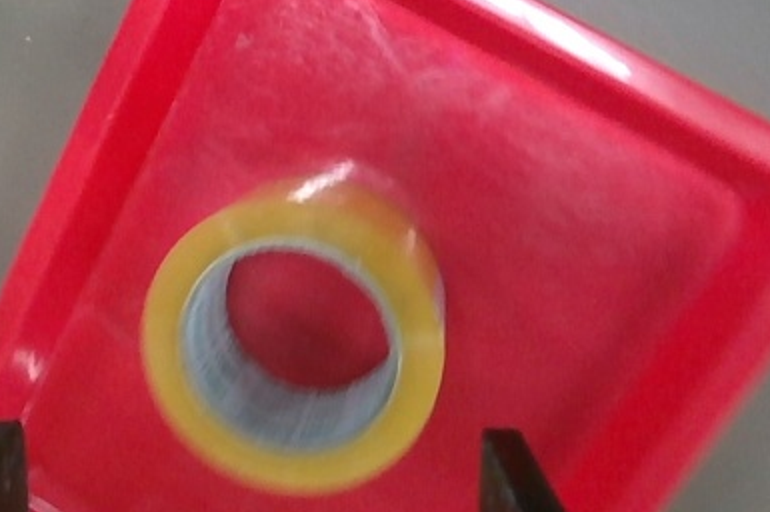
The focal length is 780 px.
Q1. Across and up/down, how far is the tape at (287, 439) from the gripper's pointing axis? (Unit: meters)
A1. 0.003 meters to the right, 0.060 meters down

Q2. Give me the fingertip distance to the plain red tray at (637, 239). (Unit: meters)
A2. approx. 0.193 meters

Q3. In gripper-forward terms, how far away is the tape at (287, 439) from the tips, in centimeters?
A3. approx. 12.4 centimeters

